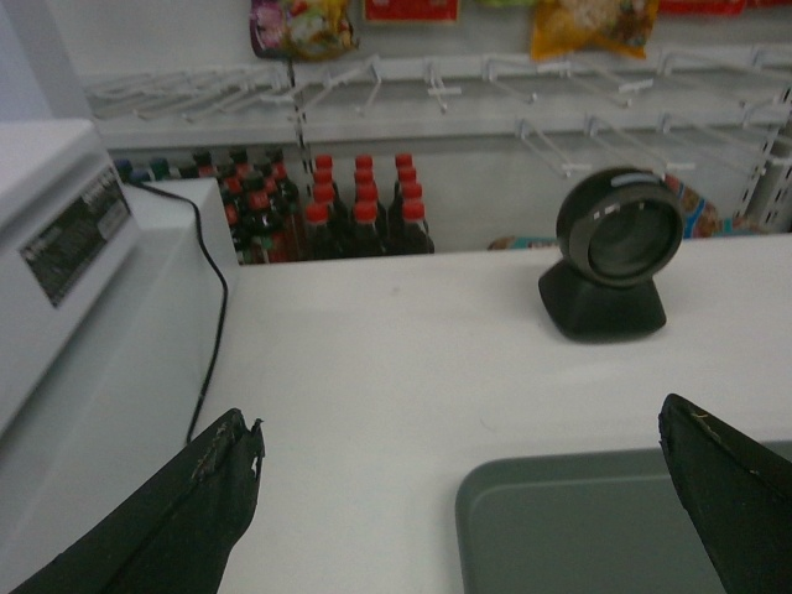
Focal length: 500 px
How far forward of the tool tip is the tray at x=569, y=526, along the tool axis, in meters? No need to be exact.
~0.10m
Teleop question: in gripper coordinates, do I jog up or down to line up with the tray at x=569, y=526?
Down
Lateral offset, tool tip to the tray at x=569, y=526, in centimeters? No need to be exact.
Right 9cm
